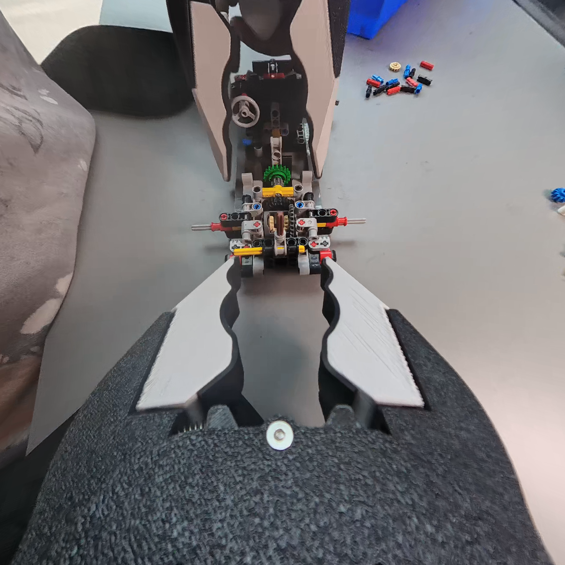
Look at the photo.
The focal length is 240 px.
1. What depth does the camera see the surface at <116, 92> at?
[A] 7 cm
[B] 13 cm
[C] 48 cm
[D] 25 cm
[D] 25 cm
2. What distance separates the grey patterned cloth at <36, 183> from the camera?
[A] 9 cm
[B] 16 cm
[B] 16 cm
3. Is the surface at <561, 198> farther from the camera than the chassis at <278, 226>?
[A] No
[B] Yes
[B] Yes
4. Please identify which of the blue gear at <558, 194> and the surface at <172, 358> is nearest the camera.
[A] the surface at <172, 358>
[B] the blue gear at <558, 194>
[A] the surface at <172, 358>
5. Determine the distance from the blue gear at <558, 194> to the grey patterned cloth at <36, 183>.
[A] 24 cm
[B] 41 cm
[B] 41 cm
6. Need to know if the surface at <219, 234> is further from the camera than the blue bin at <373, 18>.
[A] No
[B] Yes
[A] No
